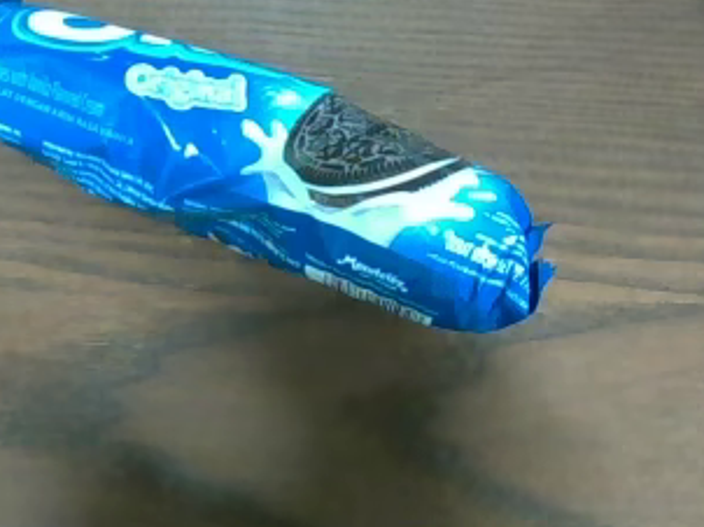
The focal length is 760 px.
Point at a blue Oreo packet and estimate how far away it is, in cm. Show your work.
Position in the image: (194, 134)
Opposite edges: (189, 232), (256, 63)
Size in the image = sqrt((256 - 189)**2 + (232 - 63)**2) = 182 px
Physical size ~ 4.8 cm
Depth = focal length * physical size / size in the image = 760 * 4.8 / 182 = 20.0 cm
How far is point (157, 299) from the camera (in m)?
0.22
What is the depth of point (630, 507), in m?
0.20
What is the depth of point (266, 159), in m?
0.19
